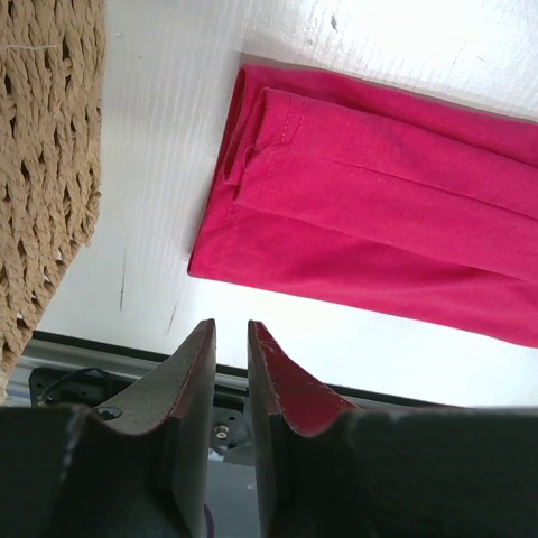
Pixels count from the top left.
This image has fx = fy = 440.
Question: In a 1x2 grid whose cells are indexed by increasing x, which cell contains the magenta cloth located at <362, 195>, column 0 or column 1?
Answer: column 1

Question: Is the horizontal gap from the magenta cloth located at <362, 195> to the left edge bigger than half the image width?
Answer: yes

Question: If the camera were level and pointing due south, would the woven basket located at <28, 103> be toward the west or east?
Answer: east

